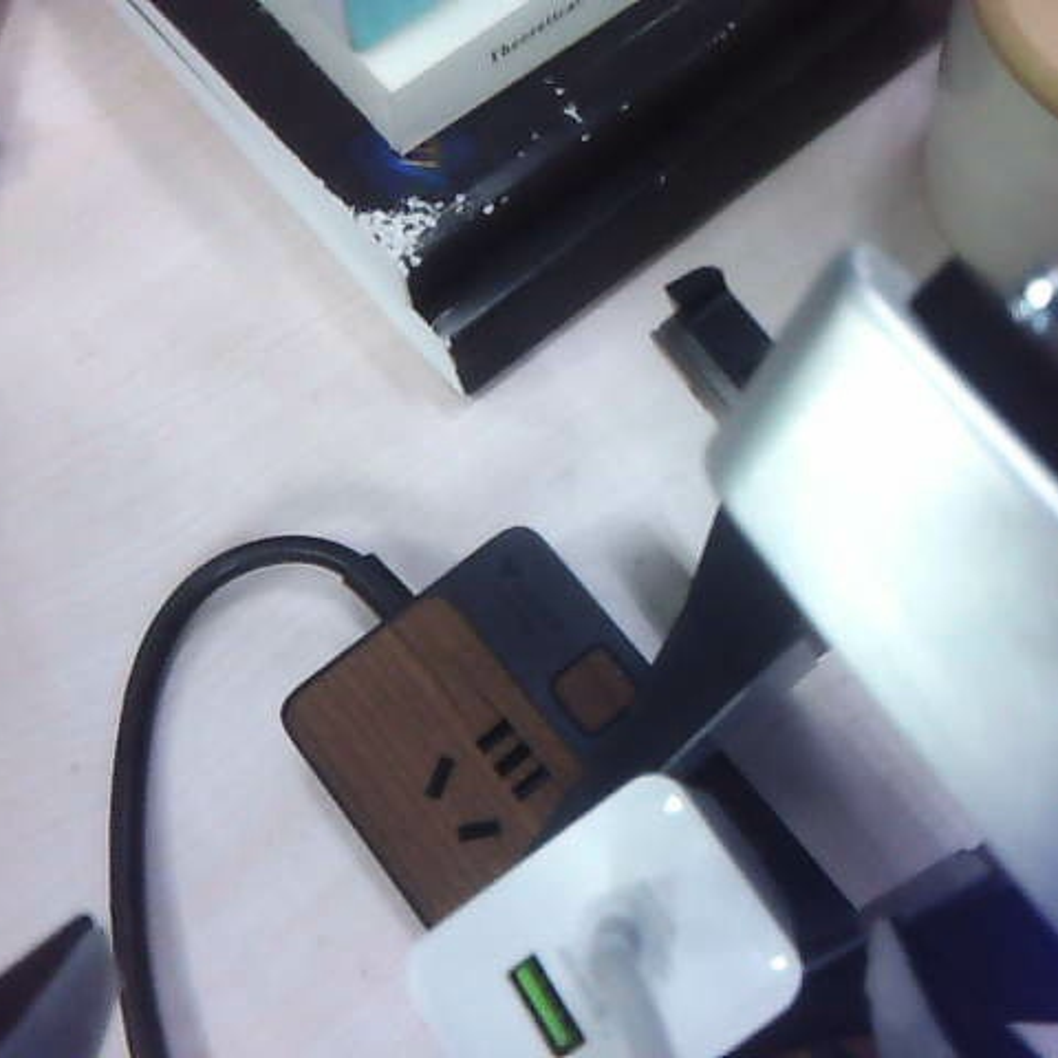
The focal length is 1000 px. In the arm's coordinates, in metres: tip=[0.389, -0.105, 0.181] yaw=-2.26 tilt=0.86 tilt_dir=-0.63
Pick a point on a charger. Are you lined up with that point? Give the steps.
Charger: pixel (611, 937)
Going straight down, the gripper lands at: (536, 923)
Gap right in the image: about 0.010 m
Gap up in the image: about -0.002 m
Image right, in the arm's axes = (cos(yaw), sin(yaw)) = (cos(-2.26), sin(-2.26)) = (-0.636, -0.772)
Image up, in the arm's axes = (-sin(yaw), cos(yaw)) = (0.772, -0.636)
Move = gap right * image right + gap up * image up = 0.010 * (-0.636, -0.772) + (-0.002) * (0.772, -0.636) = (-0.008, -0.006) m
Target = tip + move = (0.389, -0.105) + (-0.008, -0.006) = (0.381, -0.111) m
Distance to move = sqrt((-0.008)^2 + (-0.006)^2) = 0.010 m
Lined up (within 0.02 m)? 0.010 < 0.02, so yes
